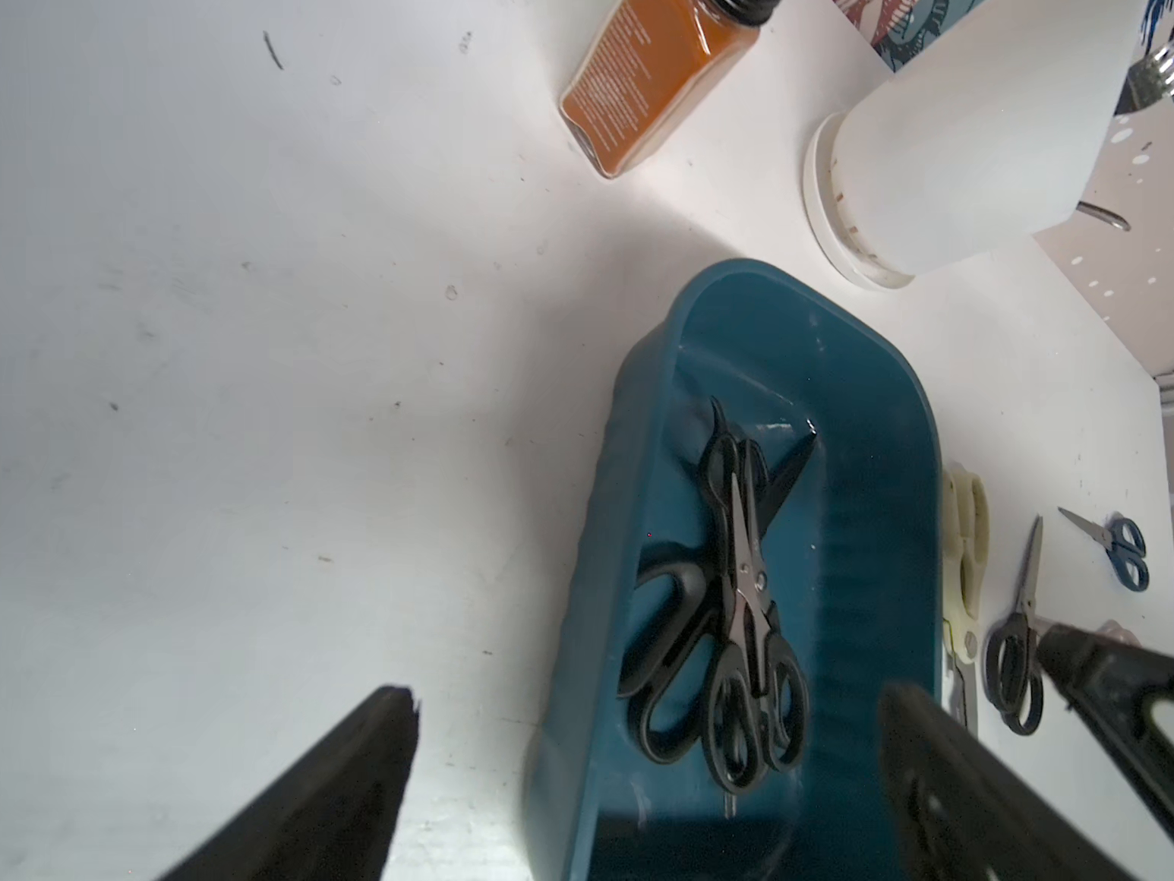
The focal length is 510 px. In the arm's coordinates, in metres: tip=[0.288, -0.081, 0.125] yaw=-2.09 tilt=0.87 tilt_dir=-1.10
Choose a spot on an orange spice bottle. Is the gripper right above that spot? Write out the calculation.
Orange spice bottle: pixel (685, 21)
Spot straight below the gripper: (479, 623)
Offset right in the image: about 0.035 m
Offset up in the image: about 0.197 m
Image right, in the arm's axes = (cos(yaw), sin(yaw)) = (cos(-2.09), sin(-2.09)) = (-0.496, -0.868)
Image up, in the arm's axes = (-sin(yaw), cos(yaw)) = (0.868, -0.496)
Move = offset right * image right + offset up * image up = 0.035 * (-0.496, -0.868) + 0.197 * (0.868, -0.496) = (0.154, -0.128) m
Target = tip + move = (0.288, -0.081) + (0.154, -0.128) = (0.442, -0.209) m
Length of the move = sqrt(0.154^2 + (-0.128)^2) = 0.200 m
Lined up (within 0.02 m)? 0.200 >= 0.02, so no
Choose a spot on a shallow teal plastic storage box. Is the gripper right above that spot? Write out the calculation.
Shallow teal plastic storage box: pixel (756, 341)
Spot straight below the gripper: (479, 623)
Offset right in the image: about 0.114 m
Offset up in the image: about 0.116 m
Image right, in the arm's axes = (cos(yaw), sin(yaw)) = (cos(-2.09), sin(-2.09)) = (-0.496, -0.868)
Image up, in the arm's axes = (-sin(yaw), cos(yaw)) = (0.868, -0.496)
Move = offset right * image right + offset up * image up = 0.114 * (-0.496, -0.868) + 0.116 * (0.868, -0.496) = (0.044, -0.156) m
Target = tip + move = (0.288, -0.081) + (0.044, -0.156) = (0.332, -0.237) m
Length of the move = sqrt(0.044^2 + (-0.156)^2) = 0.162 m
Lined up (within 0.02 m)? 0.162 >= 0.02, so no
